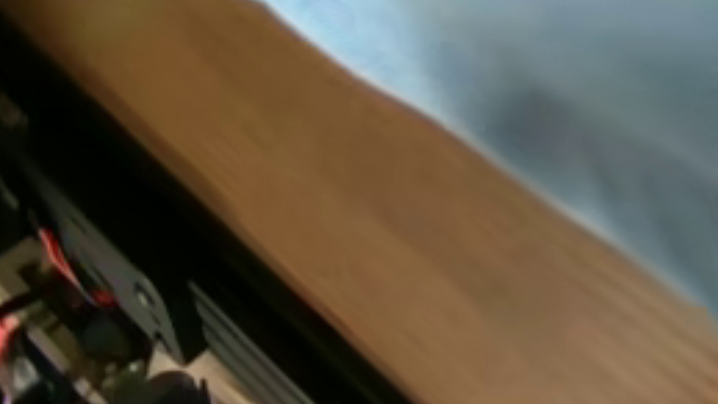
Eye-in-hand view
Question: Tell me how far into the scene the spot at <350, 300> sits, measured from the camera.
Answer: I'd estimate 0.253 metres.

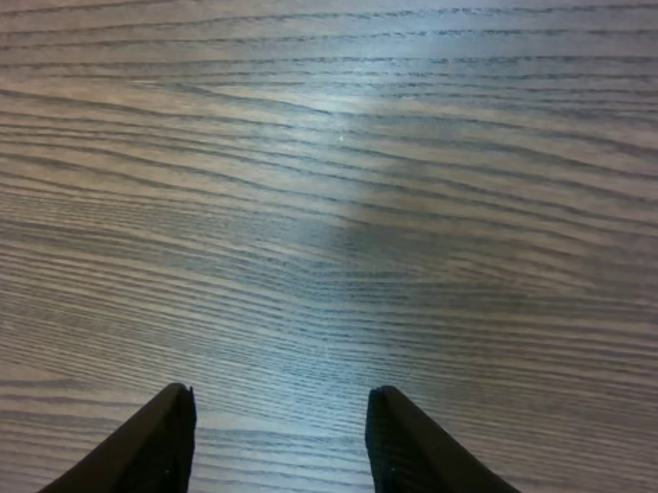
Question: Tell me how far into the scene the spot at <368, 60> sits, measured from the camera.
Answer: I'd estimate 0.181 metres.

